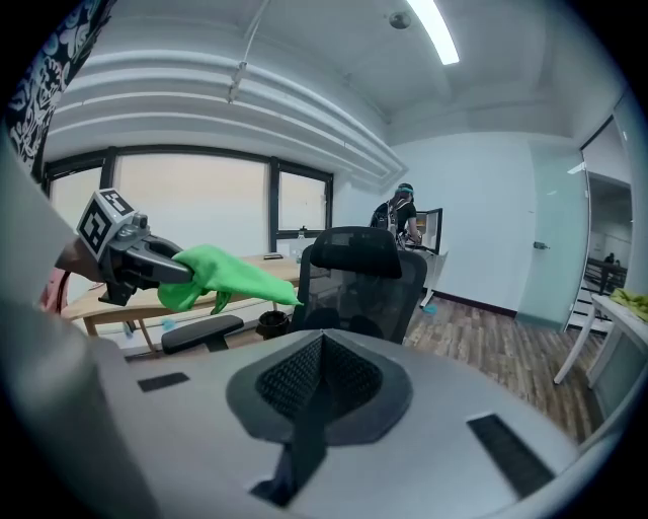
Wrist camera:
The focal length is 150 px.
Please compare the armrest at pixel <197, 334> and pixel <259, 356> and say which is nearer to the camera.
pixel <259, 356>
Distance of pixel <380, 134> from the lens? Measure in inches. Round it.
85
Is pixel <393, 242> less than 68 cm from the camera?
Yes.
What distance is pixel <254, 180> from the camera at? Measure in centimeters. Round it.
149
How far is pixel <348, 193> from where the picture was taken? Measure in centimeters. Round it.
205
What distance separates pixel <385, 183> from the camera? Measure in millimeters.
2512
